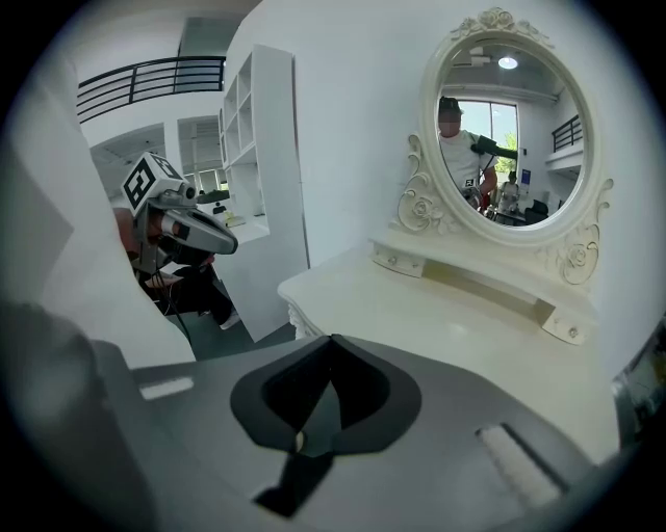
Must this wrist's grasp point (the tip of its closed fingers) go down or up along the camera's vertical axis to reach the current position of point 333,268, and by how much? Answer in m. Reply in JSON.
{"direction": "up", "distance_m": 0.034}

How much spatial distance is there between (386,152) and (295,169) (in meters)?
0.611

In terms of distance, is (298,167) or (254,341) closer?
(298,167)

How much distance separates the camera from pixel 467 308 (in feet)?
1.075

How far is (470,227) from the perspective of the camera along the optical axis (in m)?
0.368

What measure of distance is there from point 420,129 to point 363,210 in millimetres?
400

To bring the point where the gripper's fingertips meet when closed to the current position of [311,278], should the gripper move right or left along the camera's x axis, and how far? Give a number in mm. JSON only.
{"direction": "left", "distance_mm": 59}

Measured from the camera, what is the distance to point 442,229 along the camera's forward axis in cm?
44.1

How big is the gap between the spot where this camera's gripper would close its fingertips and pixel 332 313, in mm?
263

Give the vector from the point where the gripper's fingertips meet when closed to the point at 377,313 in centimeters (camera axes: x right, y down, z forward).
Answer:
(11.1, 6.6, 24.6)

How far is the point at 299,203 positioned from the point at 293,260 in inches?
16.04

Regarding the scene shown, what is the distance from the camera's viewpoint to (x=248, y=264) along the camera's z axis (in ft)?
2.931

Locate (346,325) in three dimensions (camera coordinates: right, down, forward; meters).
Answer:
(0.029, 0.137, 0.327)

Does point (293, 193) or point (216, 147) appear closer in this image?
point (293, 193)

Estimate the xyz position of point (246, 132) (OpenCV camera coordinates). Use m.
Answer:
(-0.595, -0.899, 0.812)

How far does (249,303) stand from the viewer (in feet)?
3.211

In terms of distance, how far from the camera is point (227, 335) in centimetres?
113.9

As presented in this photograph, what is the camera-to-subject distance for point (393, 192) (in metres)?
0.560

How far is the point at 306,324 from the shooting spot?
36.9cm

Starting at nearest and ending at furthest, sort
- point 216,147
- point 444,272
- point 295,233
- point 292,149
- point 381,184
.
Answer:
point 444,272, point 381,184, point 292,149, point 295,233, point 216,147

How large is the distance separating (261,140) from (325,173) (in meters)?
0.404

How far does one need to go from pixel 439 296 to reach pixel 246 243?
944mm

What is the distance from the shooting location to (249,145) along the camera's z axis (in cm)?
75.4

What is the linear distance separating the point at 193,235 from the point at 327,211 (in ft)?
2.563

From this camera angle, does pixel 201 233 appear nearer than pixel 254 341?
Yes

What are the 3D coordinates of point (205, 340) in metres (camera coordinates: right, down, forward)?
(-1.105, 0.673, 1.063)

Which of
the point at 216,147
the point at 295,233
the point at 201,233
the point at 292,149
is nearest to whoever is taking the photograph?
the point at 201,233
